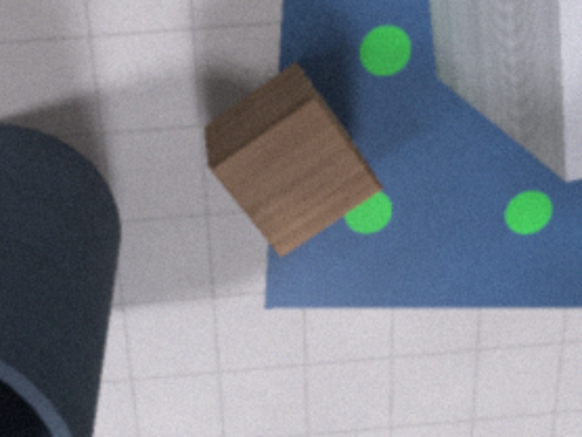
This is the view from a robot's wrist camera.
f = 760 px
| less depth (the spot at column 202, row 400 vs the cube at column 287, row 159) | the cube at column 287, row 159 |
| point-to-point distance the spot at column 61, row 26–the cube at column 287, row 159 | 0.074 m |
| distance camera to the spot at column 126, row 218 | 0.229 m |
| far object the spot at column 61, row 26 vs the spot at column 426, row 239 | the spot at column 426, row 239 |
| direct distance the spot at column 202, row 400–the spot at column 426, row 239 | 0.092 m |
